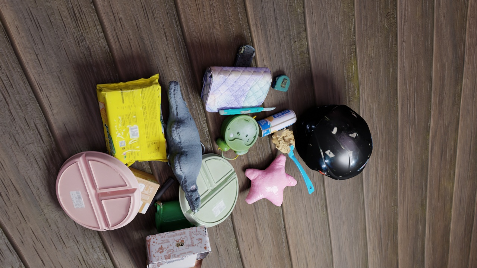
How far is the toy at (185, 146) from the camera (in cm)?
94.1
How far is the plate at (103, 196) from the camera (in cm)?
88.6
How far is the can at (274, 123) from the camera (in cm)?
112.0
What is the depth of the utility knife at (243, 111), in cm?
102.2
